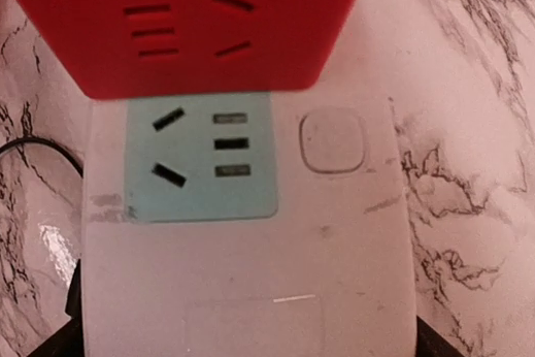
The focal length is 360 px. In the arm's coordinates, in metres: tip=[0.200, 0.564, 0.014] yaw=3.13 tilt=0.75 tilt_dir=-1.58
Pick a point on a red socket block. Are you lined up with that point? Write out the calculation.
Red socket block: pixel (151, 4)
Where the gripper would land, going straight down: (232, 340)
Offset right in the picture: about -0.013 m
Offset up in the picture: about 0.061 m
Picture right, in the arm's axes = (cos(yaw), sin(yaw)) = (cos(3.13), sin(3.13)) = (-1.000, 0.012)
Picture up, in the arm's axes = (-sin(yaw), cos(yaw)) = (-0.012, -1.000)
Move = offset right * picture right + offset up * picture up = -0.013 * (-1.000, 0.012) + 0.061 * (-0.012, -1.000) = (0.012, -0.061) m
Target = tip + move = (0.200, 0.564) + (0.012, -0.061) = (0.212, 0.503) m
Distance to move = sqrt(0.012^2 + (-0.061)^2) = 0.062 m
Lined up (within 0.02 m)? 0.062 >= 0.02, so no
